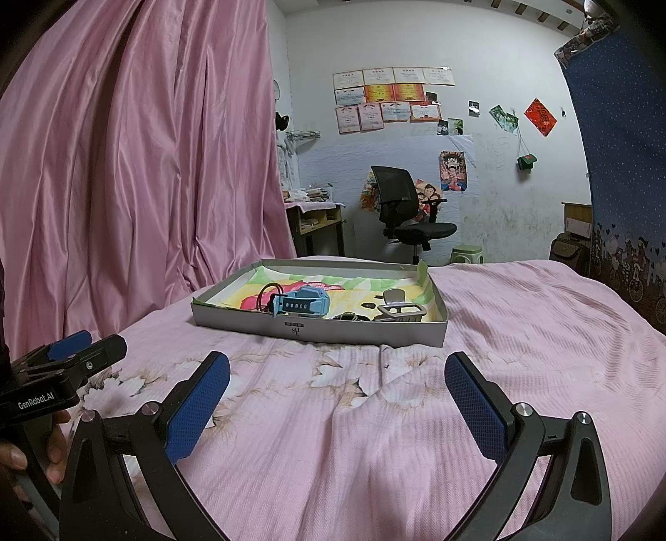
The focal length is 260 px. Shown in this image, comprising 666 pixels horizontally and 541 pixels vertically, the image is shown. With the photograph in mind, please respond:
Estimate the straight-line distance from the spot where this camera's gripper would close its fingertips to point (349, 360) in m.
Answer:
0.147

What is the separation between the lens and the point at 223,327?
1.062ft

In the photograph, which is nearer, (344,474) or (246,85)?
(344,474)

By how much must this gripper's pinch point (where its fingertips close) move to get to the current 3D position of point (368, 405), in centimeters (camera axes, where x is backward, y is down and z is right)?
(-4.8, 5.7, 2.5)

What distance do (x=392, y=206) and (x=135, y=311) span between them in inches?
63.10

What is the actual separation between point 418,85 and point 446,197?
111.4cm

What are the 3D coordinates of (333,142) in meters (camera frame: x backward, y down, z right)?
(-2.095, -1.262, -0.014)

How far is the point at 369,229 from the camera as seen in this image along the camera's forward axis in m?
2.256

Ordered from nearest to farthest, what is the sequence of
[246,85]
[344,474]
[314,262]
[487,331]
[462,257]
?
[344,474]
[487,331]
[314,262]
[246,85]
[462,257]

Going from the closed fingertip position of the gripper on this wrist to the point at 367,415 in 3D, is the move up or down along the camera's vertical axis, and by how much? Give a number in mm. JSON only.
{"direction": "down", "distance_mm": 62}

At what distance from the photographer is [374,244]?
228.1 centimetres

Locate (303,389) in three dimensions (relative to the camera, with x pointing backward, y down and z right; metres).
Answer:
(-0.215, 0.098, -0.028)

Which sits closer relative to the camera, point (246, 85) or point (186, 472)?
point (186, 472)

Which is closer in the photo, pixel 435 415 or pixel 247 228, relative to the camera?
pixel 435 415

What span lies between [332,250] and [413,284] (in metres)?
1.902

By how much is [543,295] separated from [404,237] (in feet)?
4.818

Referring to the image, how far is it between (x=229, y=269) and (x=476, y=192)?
2087 millimetres

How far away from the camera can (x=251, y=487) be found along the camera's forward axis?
0.107 metres

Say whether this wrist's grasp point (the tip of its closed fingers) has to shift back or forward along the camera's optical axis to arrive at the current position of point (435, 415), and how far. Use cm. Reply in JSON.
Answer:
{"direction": "forward", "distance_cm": 2.6}

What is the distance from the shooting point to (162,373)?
0.195 metres

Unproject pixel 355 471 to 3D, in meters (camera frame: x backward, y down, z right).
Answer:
(-0.123, 0.115, 0.012)

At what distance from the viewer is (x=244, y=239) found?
3.563 feet

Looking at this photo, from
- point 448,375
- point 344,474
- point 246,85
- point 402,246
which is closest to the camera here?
point 448,375

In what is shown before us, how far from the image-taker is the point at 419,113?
6.037 ft

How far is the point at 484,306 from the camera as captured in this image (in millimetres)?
357

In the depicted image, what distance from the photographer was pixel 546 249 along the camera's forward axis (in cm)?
186.2

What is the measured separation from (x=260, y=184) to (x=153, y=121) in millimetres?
651
